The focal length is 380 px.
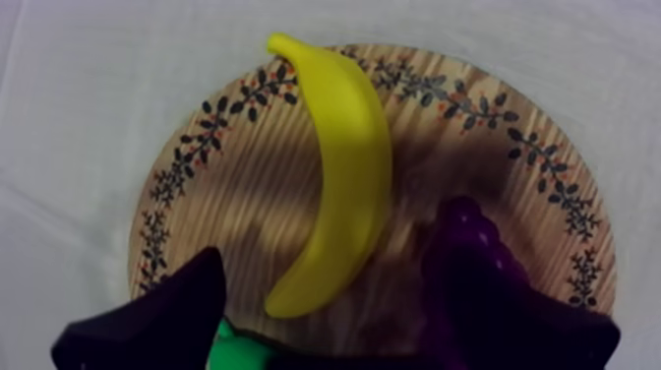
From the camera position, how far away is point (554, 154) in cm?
19.3

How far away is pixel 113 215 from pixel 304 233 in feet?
0.473

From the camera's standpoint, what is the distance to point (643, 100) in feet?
0.604

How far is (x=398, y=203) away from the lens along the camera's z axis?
0.702 ft

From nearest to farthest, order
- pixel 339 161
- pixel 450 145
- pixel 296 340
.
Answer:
pixel 339 161
pixel 450 145
pixel 296 340

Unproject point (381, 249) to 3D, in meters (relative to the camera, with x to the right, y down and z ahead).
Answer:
(0.030, 0.036, 0.219)

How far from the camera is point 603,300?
191mm

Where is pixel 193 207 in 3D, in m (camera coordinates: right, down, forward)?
(-0.085, 0.012, 0.227)

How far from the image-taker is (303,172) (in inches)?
8.57

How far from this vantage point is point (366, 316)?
22.3 centimetres

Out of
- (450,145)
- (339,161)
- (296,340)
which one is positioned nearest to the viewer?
(339,161)

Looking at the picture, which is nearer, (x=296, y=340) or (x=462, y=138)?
(x=462, y=138)

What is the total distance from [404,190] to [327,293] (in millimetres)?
72

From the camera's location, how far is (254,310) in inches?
9.11

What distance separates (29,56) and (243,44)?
22.1 centimetres

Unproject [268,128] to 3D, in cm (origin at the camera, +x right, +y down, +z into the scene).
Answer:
(-3.6, -3.4, 21.7)

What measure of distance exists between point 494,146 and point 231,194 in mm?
156

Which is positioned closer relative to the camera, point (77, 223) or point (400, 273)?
point (400, 273)

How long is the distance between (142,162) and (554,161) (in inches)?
10.30

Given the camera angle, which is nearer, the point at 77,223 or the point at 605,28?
the point at 605,28

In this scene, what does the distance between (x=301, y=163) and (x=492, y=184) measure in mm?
110

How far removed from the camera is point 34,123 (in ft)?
0.822

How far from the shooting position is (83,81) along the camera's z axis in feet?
0.793
